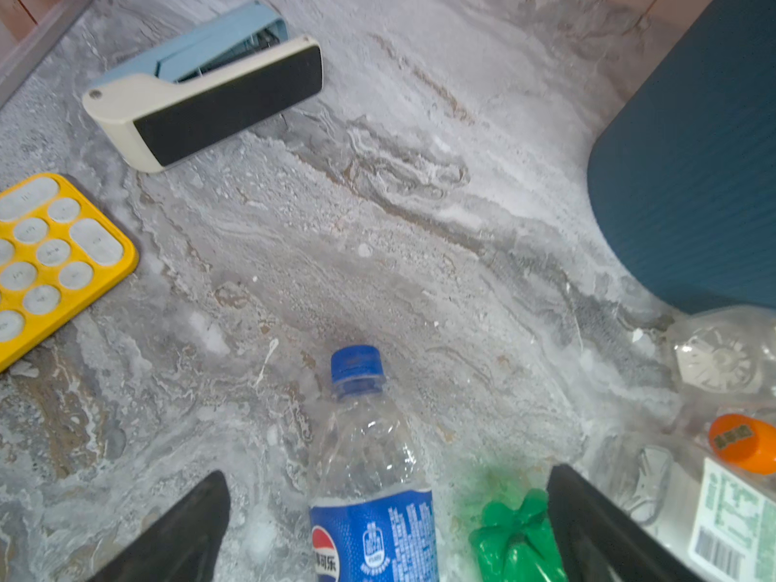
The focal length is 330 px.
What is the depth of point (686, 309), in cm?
25.5
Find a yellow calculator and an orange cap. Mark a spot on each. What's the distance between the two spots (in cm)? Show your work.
Yellow calculator: pixel (30, 255), depth ~ 19.0 cm
Orange cap: pixel (748, 443), depth ~ 19.4 cm
Difference across the image ~ 43.6 cm
Depth difference = 19.4 - 19.0 = 0.4 cm
Distance = sqrt(difference across the image**2 + depth difference**2) = sqrt(43.6**2 + 0.4**2) = 43.6 cm
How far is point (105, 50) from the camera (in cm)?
25.1
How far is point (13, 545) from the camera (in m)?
0.162
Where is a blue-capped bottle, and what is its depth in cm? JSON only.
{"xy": [373, 534], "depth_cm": 14.7}
